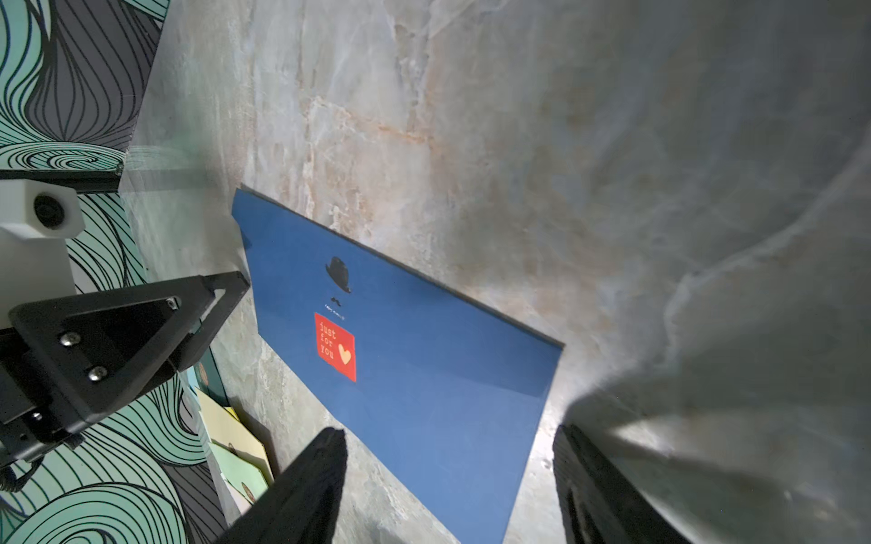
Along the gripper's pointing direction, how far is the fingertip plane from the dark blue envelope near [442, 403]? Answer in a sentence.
Along the gripper's pointing direction, the dark blue envelope near [442, 403] lies ahead of the fingertips by 2.7 cm.
